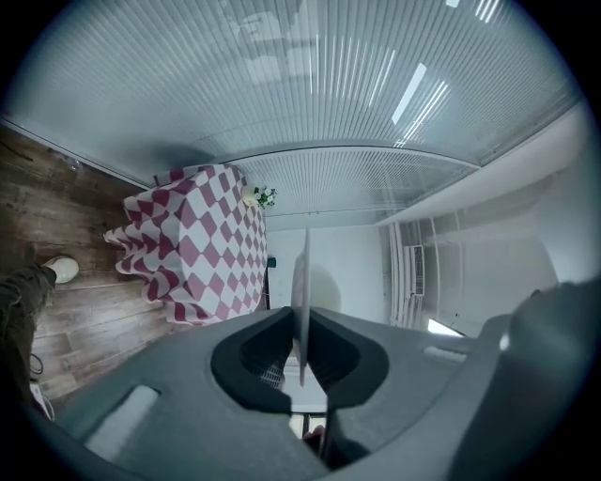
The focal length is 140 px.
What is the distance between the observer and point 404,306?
2.315m

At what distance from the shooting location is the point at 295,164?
75.2 centimetres

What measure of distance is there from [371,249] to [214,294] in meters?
3.162

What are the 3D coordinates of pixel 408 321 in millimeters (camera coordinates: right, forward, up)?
(2294, 2279, -1712)

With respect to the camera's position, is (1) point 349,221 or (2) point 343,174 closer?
(2) point 343,174

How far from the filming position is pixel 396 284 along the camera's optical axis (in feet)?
8.364

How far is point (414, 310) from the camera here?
2282mm

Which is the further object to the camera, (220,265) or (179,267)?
(220,265)

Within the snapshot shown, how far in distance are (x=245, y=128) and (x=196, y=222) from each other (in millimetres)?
414

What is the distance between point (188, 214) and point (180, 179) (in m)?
0.253

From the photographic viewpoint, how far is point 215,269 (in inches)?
18.93

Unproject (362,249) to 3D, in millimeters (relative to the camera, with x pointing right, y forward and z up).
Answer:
(1381, 2966, -204)

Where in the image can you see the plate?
(301, 281)

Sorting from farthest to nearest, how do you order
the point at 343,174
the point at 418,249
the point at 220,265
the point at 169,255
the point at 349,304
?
the point at 349,304 > the point at 418,249 > the point at 343,174 > the point at 220,265 > the point at 169,255

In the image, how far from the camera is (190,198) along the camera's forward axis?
1.218 ft

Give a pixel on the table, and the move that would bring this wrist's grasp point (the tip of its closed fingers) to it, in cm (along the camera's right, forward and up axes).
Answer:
(197, 245), offset (-33.6, 28.9, 3.6)

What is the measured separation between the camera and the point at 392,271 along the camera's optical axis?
265.0cm

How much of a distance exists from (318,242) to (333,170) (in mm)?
2225

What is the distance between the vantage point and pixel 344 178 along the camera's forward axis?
942 millimetres
